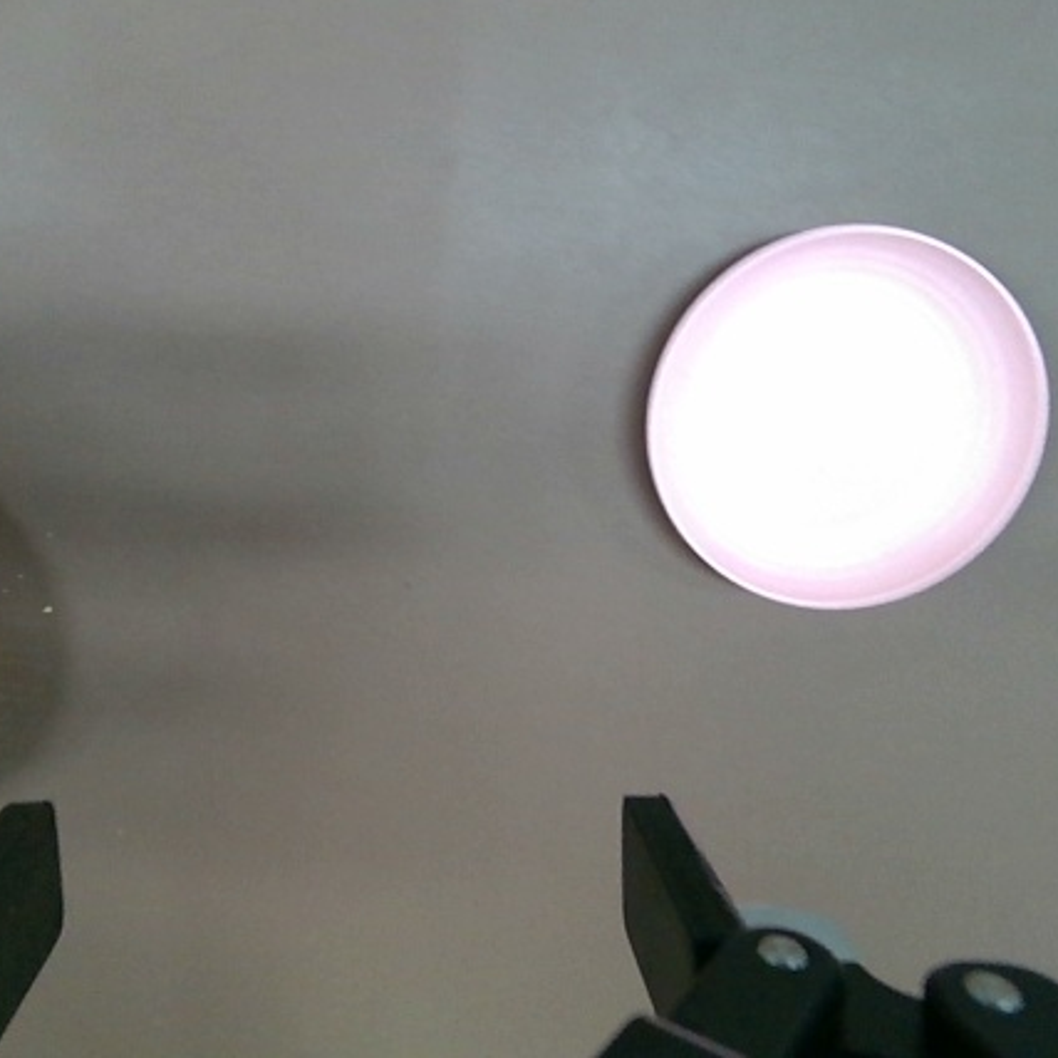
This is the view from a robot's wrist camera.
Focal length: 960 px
Is the measured width of the pink plate at pixel (848, 407) above 0.49m?
nope

Should the pink plate at pixel (848, 407) be slid right or left to be centred horizontally, assuming the camera doesn't move?
left

